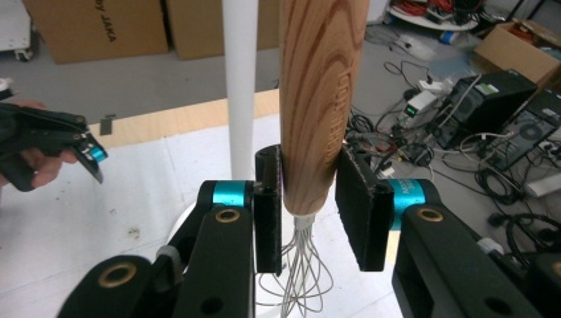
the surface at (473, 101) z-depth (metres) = 1.34
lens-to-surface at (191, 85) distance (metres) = 1.68
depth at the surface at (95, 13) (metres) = 1.52
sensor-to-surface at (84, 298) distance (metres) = 0.05
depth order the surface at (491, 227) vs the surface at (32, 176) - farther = surface at (491, 227)
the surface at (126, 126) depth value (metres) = 0.57
